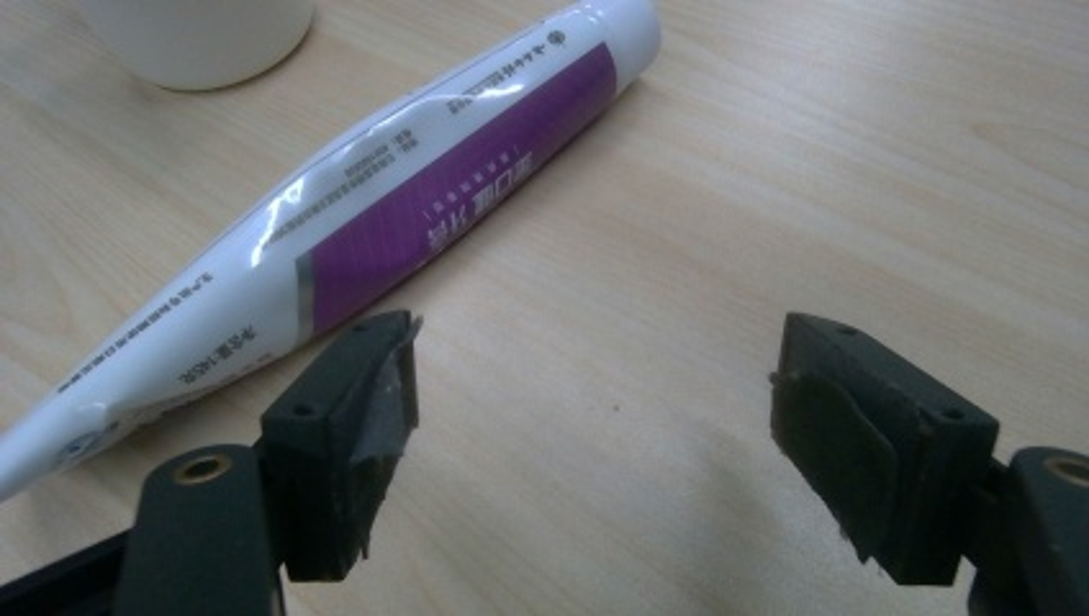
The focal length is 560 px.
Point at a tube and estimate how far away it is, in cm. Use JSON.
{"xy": [425, 193], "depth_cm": 13.7}
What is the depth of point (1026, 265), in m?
0.141
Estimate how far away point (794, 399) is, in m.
0.089
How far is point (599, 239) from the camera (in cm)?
15.3
